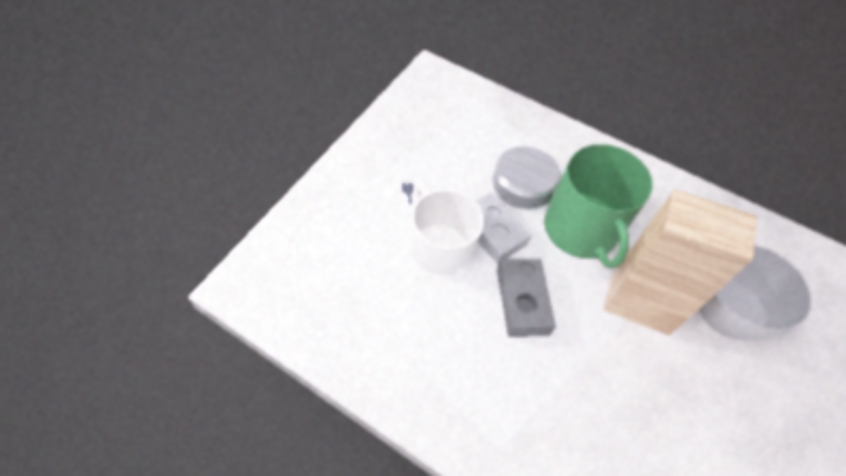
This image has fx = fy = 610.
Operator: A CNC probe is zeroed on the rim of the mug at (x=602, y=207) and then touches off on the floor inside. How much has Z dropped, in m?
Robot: 0.098 m
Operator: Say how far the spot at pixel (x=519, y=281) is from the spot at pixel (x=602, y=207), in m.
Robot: 0.175 m
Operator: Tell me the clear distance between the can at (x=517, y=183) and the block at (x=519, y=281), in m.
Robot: 0.084 m
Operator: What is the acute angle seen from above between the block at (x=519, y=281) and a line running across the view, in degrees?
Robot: 85°
